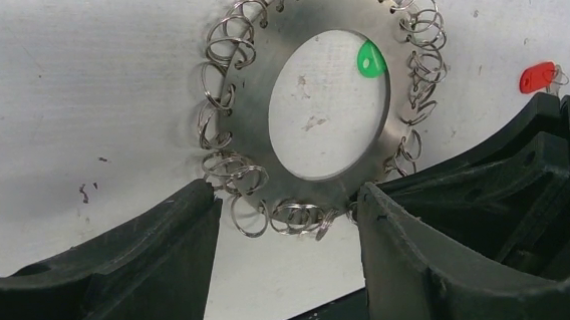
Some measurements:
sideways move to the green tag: Right by 4.6 cm.
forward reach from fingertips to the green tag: 11.6 cm.
